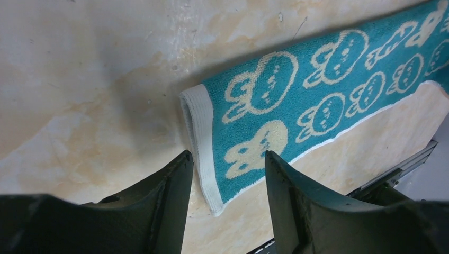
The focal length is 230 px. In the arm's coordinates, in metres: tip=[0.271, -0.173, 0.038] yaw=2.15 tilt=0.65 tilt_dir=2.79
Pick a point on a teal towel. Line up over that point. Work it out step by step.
Teal towel: at (289, 100)
Spot straight below the gripper: (214, 142)
Error right in the picture ≈ 0.071 m
Error up in the picture ≈ 0.018 m
Picture right, in the arm's axes = (cos(yaw), sin(yaw)) = (cos(2.15), sin(2.15)) = (-0.547, 0.837)
Picture up, in the arm's axes = (-sin(yaw), cos(yaw)) = (-0.837, -0.547)
Move = error right × picture right + error up × picture up = 0.071 × (-0.547, 0.837) + 0.018 × (-0.837, -0.547) = (-0.054, 0.050) m
Target = tip + move = (0.271, -0.173) + (-0.054, 0.050) = (0.217, -0.123) m
Length of the move = √((-0.054)² + 0.050²) = 0.074 m
Lined up before the move (within 0.02 m)? 0.074 ≥ 0.02, so no
